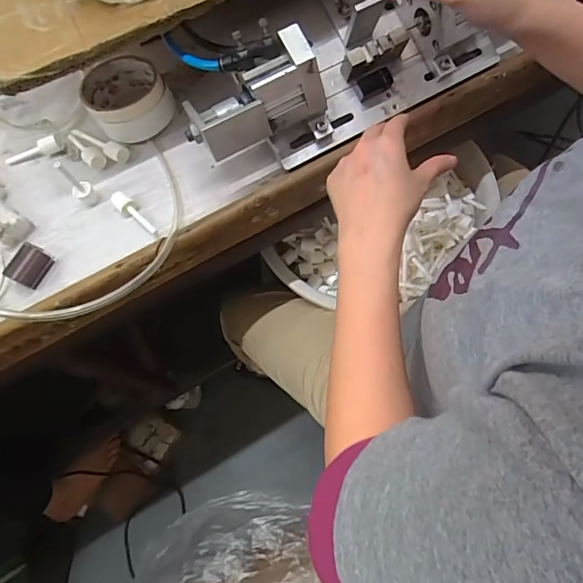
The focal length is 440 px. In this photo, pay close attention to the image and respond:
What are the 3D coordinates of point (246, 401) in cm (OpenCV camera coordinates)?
(-11.1, 27.2, 113.7)

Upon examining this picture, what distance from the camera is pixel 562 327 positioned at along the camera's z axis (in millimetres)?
173

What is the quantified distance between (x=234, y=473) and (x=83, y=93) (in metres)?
0.865

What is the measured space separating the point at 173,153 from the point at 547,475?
478 mm

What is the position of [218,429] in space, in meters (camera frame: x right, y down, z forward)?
(-0.179, 0.338, 1.127)

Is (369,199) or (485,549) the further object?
(369,199)

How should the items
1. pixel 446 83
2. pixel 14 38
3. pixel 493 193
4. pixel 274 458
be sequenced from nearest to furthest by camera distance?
pixel 14 38, pixel 446 83, pixel 493 193, pixel 274 458

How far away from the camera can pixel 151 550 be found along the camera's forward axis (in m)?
1.004

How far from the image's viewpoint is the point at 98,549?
1038 millimetres

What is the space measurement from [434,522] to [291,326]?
17.76 inches

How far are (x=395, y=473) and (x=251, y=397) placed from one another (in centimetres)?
96.0

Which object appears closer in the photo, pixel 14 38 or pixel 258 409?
pixel 14 38

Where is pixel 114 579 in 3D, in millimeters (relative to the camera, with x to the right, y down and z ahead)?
(-382, 619, 1015)

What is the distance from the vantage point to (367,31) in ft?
1.501

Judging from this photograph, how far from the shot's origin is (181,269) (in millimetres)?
495

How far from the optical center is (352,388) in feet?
1.014

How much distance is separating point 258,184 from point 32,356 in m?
0.305

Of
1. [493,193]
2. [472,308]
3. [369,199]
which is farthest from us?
[493,193]

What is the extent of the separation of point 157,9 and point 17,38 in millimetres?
125

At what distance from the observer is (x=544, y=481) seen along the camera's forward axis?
0.401 ft

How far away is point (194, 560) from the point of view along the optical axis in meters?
0.578

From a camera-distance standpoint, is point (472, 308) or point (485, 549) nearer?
point (485, 549)

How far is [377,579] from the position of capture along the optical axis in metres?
0.189
